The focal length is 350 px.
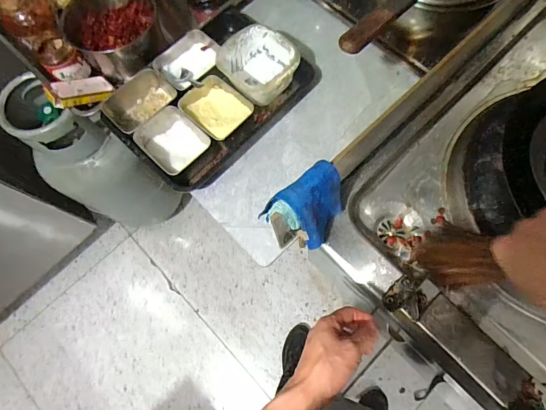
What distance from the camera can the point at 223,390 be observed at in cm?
126.9

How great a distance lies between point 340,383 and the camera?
15.10 inches

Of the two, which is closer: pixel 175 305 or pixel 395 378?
pixel 395 378

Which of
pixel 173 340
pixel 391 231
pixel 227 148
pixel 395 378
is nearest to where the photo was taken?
pixel 391 231

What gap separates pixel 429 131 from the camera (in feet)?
2.180

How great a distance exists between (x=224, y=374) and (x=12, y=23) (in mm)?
1165

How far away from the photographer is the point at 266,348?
1306 mm

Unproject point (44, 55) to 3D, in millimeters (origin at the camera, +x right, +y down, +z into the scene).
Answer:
(-468, -307, 763)

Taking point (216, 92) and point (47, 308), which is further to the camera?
point (47, 308)

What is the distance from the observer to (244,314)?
1.336 metres

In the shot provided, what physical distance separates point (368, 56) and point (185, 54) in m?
0.413

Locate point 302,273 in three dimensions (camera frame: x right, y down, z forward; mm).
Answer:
(117, 263, 1355)

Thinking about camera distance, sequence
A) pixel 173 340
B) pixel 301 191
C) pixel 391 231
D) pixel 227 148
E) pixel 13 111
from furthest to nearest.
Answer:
1. pixel 173 340
2. pixel 13 111
3. pixel 227 148
4. pixel 391 231
5. pixel 301 191

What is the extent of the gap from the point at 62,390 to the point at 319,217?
1298 millimetres

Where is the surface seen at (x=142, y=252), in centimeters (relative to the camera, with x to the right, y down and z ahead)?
(-52.0, 19.1, 146.6)

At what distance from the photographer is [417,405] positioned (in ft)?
3.774

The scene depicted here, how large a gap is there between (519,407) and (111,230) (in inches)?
56.54

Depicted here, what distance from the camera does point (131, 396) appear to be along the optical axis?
1.275 m

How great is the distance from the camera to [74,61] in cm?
78.2

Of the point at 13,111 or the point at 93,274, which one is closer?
the point at 13,111

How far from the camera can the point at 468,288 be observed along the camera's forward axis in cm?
57.0

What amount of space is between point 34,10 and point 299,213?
2.459 ft

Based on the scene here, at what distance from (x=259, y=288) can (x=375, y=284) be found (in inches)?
33.26
